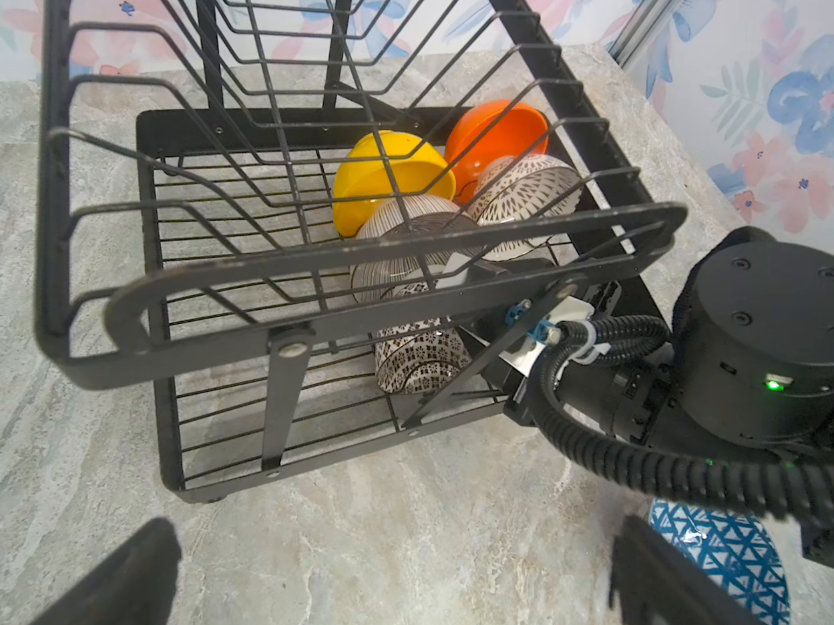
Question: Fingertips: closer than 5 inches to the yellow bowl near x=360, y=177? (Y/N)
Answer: N.

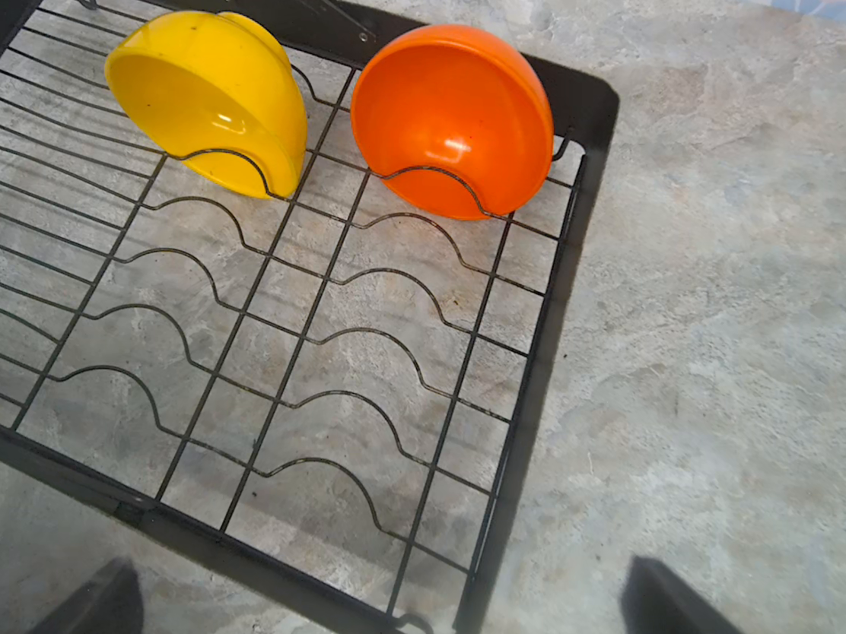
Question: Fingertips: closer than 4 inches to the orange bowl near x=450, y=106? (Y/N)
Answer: N.

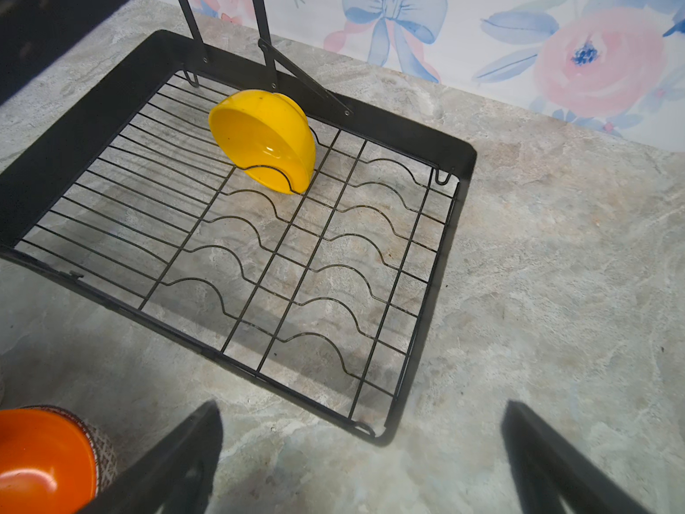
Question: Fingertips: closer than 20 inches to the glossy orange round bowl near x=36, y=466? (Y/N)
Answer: Y.

